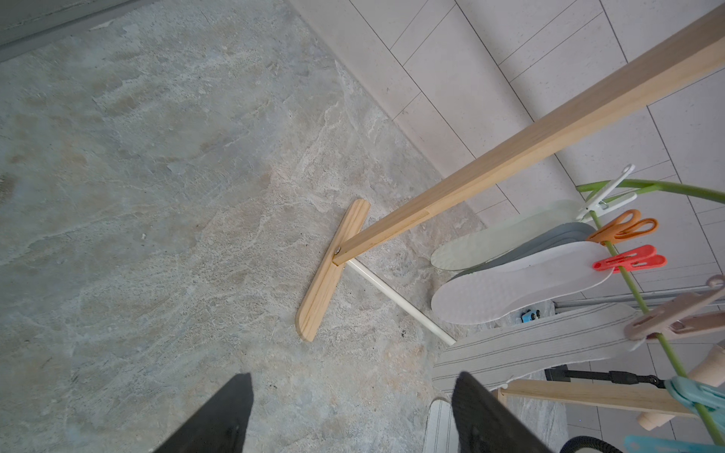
(1) In a straight line, how far is the rack at (333, 271) from the fingertips? [cm]
Solution: 24.8 centimetres.
